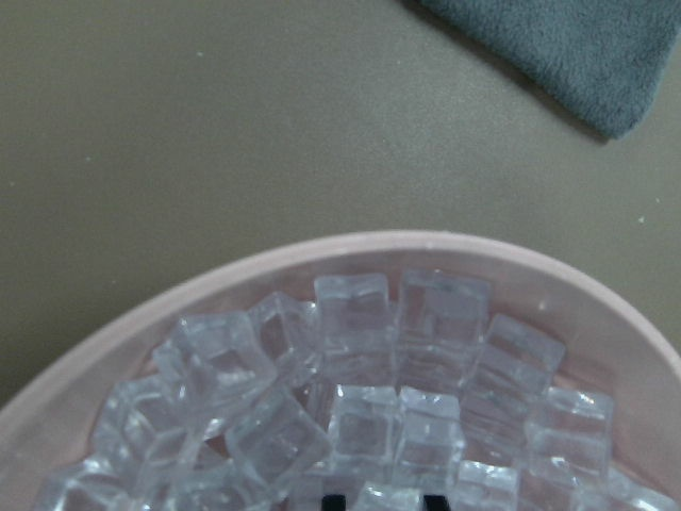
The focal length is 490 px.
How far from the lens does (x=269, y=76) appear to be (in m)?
0.183

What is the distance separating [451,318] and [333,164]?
0.075m

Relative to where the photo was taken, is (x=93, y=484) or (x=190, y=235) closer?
(x=93, y=484)

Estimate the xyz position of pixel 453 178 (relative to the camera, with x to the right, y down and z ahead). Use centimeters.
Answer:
(4.7, -3.2, 20.7)

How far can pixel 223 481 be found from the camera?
0.470 feet

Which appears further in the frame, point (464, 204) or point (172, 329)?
point (464, 204)

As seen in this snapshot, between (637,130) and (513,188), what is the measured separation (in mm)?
73

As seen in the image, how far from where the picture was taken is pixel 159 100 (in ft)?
0.569

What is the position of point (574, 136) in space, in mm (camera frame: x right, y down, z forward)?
(105, -53, 222)

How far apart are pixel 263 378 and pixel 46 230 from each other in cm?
9.0

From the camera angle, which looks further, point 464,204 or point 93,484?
point 464,204

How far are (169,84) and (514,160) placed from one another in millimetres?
143

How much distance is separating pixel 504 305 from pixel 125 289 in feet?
0.496

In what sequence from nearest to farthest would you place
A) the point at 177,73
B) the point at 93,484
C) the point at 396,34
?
the point at 93,484 < the point at 177,73 < the point at 396,34

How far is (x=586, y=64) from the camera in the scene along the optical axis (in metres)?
0.207

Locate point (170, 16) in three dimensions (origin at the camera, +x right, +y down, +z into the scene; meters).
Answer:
(-0.060, -0.083, 0.172)

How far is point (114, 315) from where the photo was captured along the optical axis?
17.4 cm

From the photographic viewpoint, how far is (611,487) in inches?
6.37

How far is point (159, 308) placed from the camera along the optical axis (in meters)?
0.173

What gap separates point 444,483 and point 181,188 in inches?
5.22

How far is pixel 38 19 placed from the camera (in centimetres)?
16.1

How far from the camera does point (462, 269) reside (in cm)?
20.7

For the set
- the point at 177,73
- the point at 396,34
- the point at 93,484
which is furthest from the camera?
the point at 396,34
